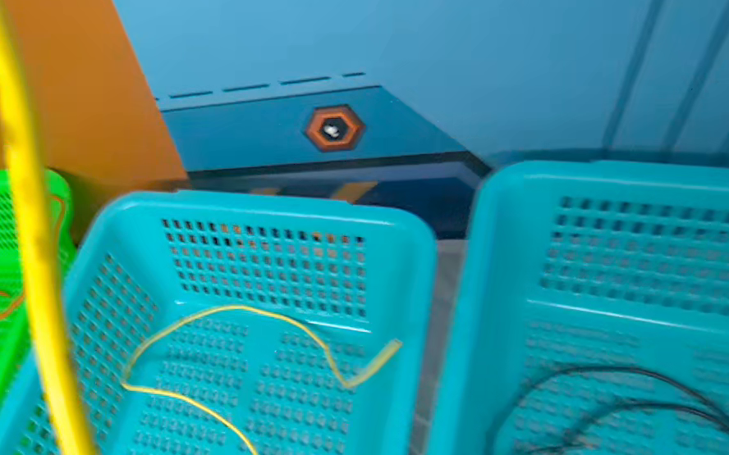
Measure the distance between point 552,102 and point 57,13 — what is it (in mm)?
354

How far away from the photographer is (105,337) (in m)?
0.413

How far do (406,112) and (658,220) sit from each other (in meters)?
0.174

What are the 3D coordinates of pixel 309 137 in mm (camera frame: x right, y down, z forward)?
(-48, -67, 465)

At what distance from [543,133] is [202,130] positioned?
259 millimetres

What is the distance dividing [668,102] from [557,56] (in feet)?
0.274

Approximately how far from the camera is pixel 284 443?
40.8 centimetres

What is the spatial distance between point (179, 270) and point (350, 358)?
16.6 cm

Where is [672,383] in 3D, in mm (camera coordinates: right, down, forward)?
(196, 101, 424)

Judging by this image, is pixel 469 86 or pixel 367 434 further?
pixel 469 86

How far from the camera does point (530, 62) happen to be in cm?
41.8

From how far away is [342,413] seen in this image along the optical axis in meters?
0.421

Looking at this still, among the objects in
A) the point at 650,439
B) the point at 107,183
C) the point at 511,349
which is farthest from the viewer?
the point at 107,183

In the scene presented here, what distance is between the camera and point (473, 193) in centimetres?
50.5

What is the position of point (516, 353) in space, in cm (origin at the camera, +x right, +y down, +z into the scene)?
(10.6, 8.9, 44.3)

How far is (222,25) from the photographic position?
0.392 meters

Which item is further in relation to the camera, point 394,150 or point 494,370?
point 394,150

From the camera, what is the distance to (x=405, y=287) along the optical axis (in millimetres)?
393

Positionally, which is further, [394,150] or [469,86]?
[394,150]

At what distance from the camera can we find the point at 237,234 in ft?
1.427

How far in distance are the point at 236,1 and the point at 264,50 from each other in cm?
3.8

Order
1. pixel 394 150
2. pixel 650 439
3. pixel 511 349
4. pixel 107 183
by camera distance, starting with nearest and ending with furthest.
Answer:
pixel 650 439 < pixel 511 349 < pixel 394 150 < pixel 107 183

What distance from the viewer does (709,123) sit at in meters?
0.455
